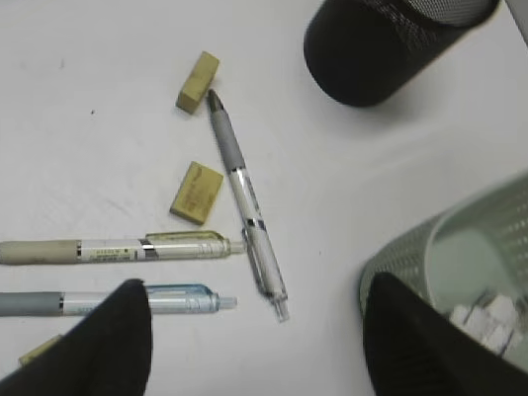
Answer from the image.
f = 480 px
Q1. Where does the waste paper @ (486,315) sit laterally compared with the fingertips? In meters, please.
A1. right: 0.146 m

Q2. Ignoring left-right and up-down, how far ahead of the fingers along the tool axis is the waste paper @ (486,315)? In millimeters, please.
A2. around 152 mm

